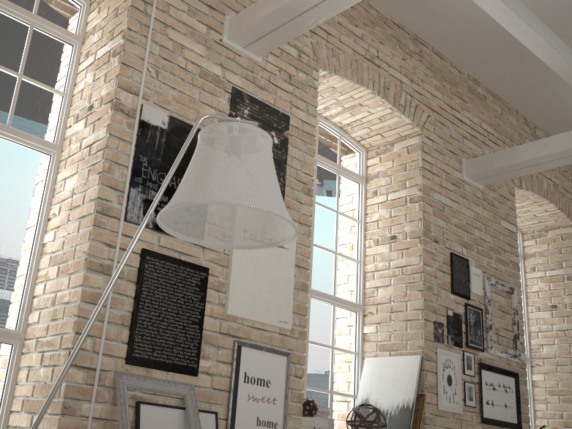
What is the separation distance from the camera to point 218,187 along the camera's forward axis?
1.92m

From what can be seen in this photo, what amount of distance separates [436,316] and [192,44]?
3.20 metres

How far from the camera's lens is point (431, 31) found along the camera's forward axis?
6.64 metres

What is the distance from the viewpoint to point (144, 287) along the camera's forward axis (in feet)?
12.4

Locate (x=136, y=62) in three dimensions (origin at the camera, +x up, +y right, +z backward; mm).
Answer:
(970, -952, -4085)

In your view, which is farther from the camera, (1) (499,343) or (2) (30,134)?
(1) (499,343)

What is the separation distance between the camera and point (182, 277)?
3978mm

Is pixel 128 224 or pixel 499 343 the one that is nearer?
pixel 128 224

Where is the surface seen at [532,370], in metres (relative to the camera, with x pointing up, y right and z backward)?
(-1.89, 2.96, -8.29)

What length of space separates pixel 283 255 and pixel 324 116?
7.13 ft

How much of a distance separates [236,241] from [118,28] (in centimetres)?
248

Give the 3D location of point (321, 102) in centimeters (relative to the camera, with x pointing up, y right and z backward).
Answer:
(104, 32, -613)

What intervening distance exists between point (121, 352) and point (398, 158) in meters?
3.75

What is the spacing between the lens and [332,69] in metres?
5.56

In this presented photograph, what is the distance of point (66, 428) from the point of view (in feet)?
10.8

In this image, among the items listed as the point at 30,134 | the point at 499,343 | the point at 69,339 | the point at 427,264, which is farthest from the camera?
the point at 499,343

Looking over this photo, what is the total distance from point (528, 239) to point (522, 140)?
1526 millimetres

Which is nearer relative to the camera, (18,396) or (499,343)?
(18,396)

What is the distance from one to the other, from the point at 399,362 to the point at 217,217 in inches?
153

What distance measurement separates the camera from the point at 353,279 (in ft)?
20.7

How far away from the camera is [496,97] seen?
767 centimetres

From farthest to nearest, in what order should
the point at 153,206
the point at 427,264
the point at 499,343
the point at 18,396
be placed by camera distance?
the point at 499,343
the point at 427,264
the point at 18,396
the point at 153,206

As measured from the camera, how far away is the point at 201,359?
3.99 meters
